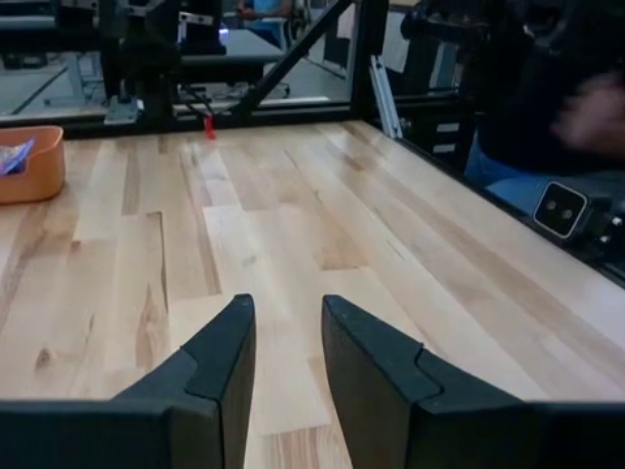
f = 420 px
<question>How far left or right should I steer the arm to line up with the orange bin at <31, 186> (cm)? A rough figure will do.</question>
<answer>25 centimeters left.</answer>
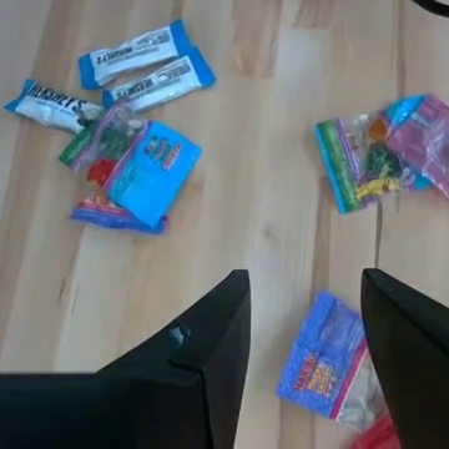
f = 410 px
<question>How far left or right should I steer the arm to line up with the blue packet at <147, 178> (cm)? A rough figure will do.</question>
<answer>11 centimeters left.</answer>
